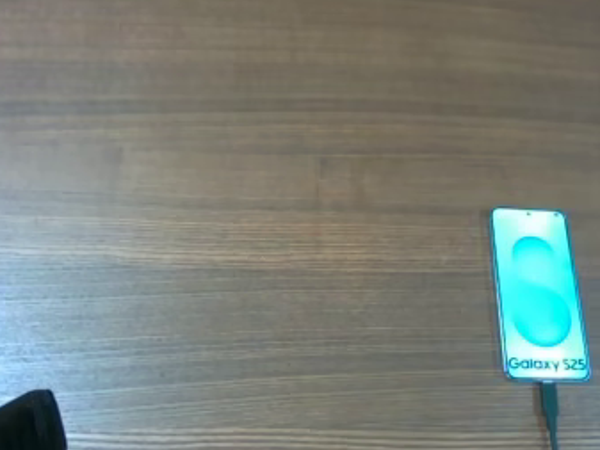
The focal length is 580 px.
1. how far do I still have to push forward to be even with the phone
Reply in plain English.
The approach-axis offset between the TCP and the phone is 34 centimeters.
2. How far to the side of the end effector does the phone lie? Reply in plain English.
Centering the tool tip on the phone calls for a sideways translation of 16 centimeters to the right.
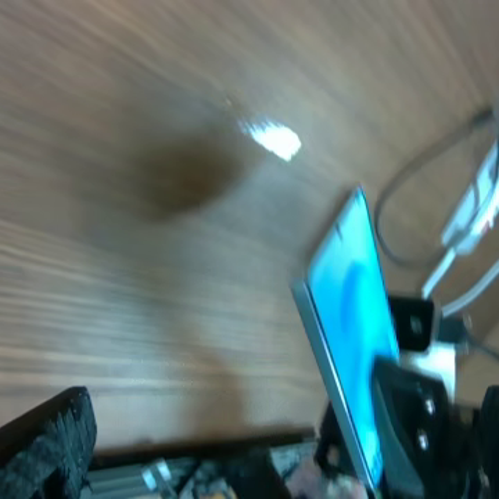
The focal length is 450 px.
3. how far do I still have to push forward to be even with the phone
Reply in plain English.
The approach-axis offset between the TCP and the phone is 9 centimeters.
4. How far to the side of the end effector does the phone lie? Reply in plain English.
Centering the tool tip on the phone calls for a sideways translation of 2 centimeters to the right.
